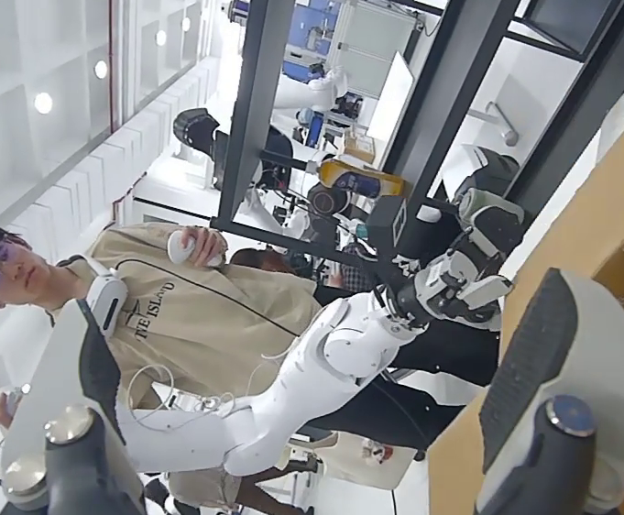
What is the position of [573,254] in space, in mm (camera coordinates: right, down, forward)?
(177, 0, 291)

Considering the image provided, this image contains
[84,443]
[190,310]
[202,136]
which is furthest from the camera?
[202,136]

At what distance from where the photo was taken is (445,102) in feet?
2.198

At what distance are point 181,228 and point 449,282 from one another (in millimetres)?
678

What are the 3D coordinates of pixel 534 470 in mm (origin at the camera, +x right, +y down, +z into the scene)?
(34, 34, 67)

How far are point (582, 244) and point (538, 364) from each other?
246mm

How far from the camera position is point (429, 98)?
2.587 ft

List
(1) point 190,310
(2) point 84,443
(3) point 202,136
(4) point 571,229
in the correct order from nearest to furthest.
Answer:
1. (2) point 84,443
2. (4) point 571,229
3. (1) point 190,310
4. (3) point 202,136

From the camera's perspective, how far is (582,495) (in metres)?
0.065

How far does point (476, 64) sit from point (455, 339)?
2.067ft

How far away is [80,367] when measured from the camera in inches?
3.68

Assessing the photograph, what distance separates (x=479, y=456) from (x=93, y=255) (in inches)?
33.48

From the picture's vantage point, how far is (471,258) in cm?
48.3

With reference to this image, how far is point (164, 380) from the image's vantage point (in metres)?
0.883

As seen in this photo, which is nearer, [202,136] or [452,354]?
[452,354]

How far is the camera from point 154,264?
0.934 meters

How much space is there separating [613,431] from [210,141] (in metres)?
1.721

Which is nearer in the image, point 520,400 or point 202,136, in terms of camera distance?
point 520,400

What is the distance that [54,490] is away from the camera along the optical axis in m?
0.071

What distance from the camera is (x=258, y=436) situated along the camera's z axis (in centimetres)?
64.4

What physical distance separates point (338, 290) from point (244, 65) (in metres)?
0.535

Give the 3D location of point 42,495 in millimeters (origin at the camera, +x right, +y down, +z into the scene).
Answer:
(-46, 41, 76)
